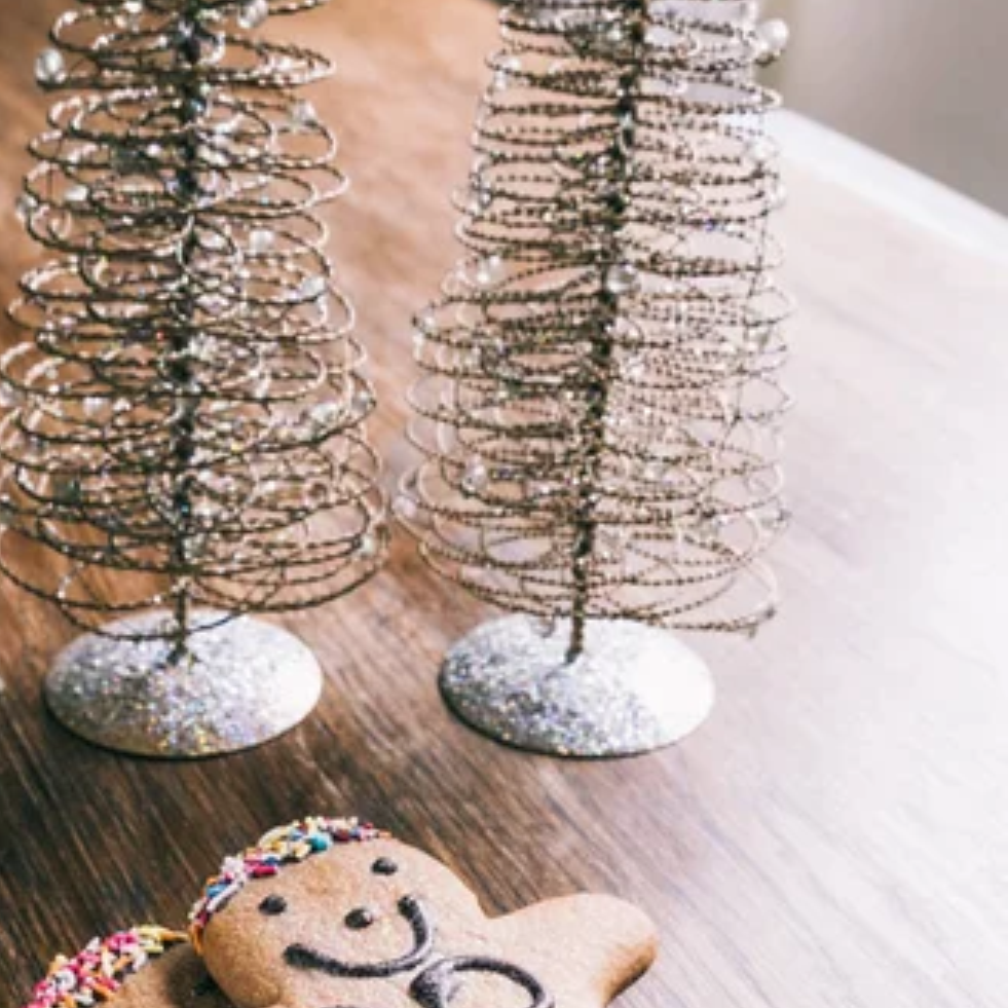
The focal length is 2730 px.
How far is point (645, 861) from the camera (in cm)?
52.7
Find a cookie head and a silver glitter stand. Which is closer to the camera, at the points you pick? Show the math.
Cookie head: at (319, 907), depth: about 45.5 cm
Silver glitter stand: at (183, 692), depth: about 56.2 cm
Compare the depths: 45.5 < 56.2
Closer to the camera: cookie head
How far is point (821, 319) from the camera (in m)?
0.750
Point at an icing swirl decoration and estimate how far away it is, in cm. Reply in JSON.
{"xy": [423, 994], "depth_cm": 43.5}
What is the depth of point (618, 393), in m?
0.526
